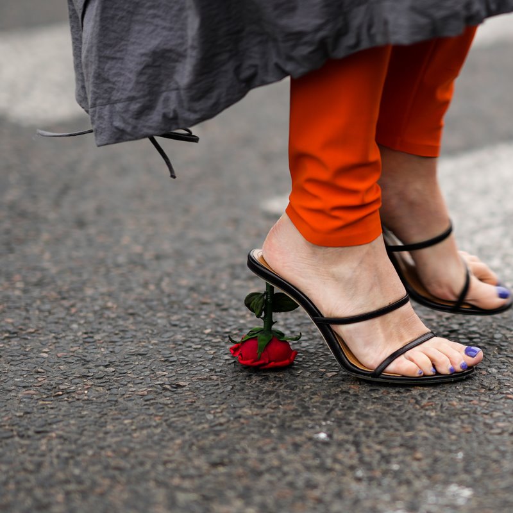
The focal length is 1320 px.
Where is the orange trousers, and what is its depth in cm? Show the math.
Position in the image: (358, 127)
Edge pixels: (297, 227), (469, 27)
Size in pixels = √((469 − 297)² + (227 − 27)²) = 264 px
Physical size ≈ 24.4 cm
Depth = focal length × physical size ÷ size in pixels = 1320 × 24.4 ÷ 264 = 122.0 cm
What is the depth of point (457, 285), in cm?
138.5
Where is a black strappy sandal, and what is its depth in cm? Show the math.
Position in the image: (338, 340)
Edge pixels: (249, 267), (456, 380)
Size in pixels = √((456 − 249)² + (380 − 267)²) = 236 px
Physical size ≈ 22.7 cm
Depth = focal length × physical size ÷ size in pixels = 1320 × 22.7 ÷ 236 = 127.0 cm
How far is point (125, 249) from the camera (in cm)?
165.5
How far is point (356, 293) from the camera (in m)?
1.255
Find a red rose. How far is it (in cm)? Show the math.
Position in the image: (267, 356)
Edge pixels: (230, 351), (295, 355)
Size in pixels = √((295 − 230)² + (355 − 351)²) = 65 px
Physical size ≈ 6.4 cm
Depth = focal length × physical size ÷ size in pixels = 1320 × 6.4 ÷ 65 = 130.0 cm
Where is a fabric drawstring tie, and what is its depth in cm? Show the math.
Position in the image: (151, 138)
Edge pixels: (37, 131), (197, 141)
Size in pixels = √((197 − 37)² + (141 − 131)²) = 160 px
Physical size ≈ 15.3 cm
Depth = focal length × physical size ÷ size in pixels = 1320 × 15.3 ÷ 160 = 126.2 cm
